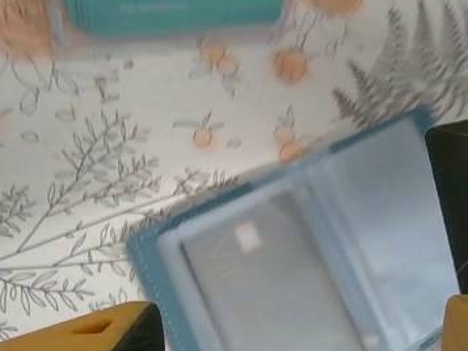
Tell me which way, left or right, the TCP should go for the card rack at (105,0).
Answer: For the card rack at (105,0), it's left.
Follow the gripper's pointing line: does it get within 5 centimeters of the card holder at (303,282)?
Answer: no
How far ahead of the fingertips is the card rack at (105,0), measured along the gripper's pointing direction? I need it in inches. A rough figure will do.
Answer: Approximately 5 inches.
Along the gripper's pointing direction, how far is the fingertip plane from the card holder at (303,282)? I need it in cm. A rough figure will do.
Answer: The card holder at (303,282): 11 centimeters.
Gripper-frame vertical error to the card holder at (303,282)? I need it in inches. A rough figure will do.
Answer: It's 4 inches down.
